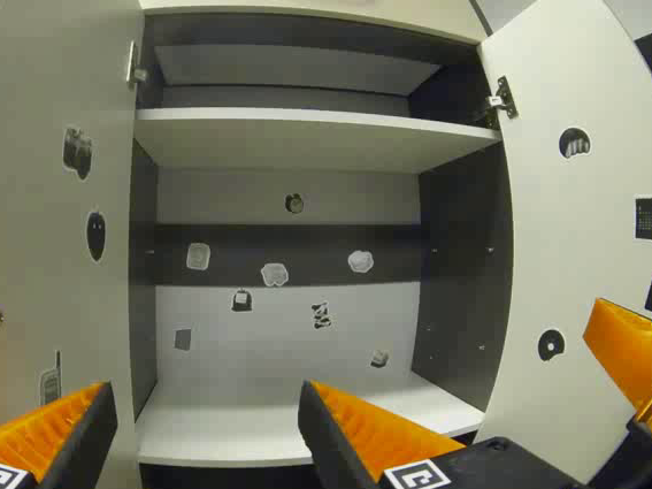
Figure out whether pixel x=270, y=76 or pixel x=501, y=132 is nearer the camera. Pixel x=501, y=132
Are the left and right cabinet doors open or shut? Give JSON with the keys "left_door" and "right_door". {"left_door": "open", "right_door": "open"}
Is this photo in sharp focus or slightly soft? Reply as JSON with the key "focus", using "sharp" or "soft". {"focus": "soft"}
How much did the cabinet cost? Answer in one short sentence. I can't tell the cabinet's price from a photo.
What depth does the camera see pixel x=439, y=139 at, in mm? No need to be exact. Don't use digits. Five hundred thirty millimetres
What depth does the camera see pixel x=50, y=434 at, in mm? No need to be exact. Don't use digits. Eighty-two millimetres
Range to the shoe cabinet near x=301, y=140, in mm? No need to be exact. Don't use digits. Five hundred twenty millimetres
